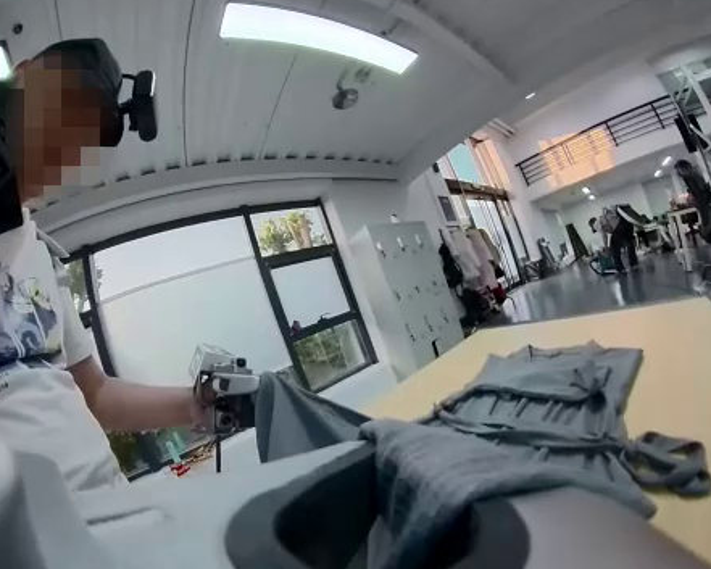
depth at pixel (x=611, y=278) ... 2.70 meters
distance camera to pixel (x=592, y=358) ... 0.41 meters
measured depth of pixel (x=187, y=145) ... 1.85 meters
